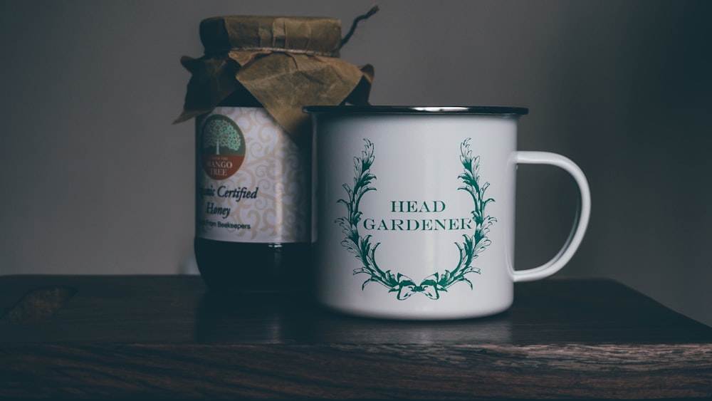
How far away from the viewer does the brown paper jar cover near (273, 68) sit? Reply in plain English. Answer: The brown paper jar cover near (273, 68) appears at a camera distance of 0.535 m.
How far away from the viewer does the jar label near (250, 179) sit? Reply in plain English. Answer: The jar label near (250, 179) appears at a camera distance of 0.535 m.
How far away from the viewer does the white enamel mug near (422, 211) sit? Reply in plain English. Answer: The white enamel mug near (422, 211) appears at a camera distance of 0.482 m.
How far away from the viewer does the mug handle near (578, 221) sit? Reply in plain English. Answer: The mug handle near (578, 221) appears at a camera distance of 0.525 m.
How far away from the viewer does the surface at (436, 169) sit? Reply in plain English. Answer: The surface at (436, 169) appears at a camera distance of 0.482 m.
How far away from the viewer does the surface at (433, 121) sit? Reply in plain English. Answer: The surface at (433, 121) appears at a camera distance of 0.480 m.
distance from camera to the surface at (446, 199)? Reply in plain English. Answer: The surface at (446, 199) is at a depth of 0.483 m.
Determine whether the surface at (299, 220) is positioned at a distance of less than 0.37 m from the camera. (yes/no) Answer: No.
